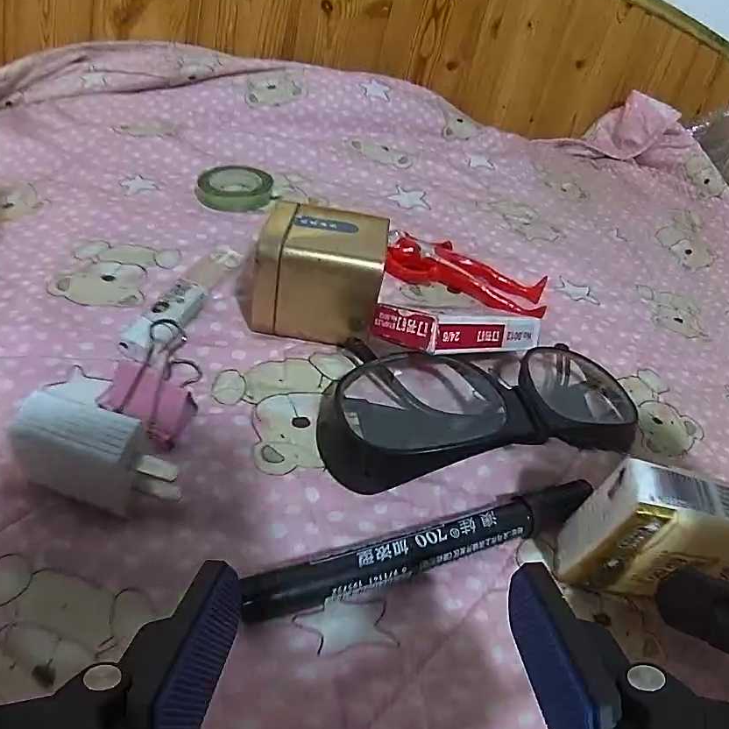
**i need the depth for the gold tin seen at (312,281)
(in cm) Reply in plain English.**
From the viewpoint of this photo, the gold tin seen at (312,281) is 20.9 cm away.

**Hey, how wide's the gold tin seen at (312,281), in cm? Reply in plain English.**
A gripper closing on the gold tin seen at (312,281) needs an opening of about 5.3 cm.

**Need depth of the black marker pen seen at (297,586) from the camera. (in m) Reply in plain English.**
In camera coordinates, the black marker pen seen at (297,586) has a depth of 0.149 m.

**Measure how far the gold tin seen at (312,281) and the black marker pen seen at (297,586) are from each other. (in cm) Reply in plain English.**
The real-world distance between the gold tin seen at (312,281) and the black marker pen seen at (297,586) is approximately 12.0 cm.

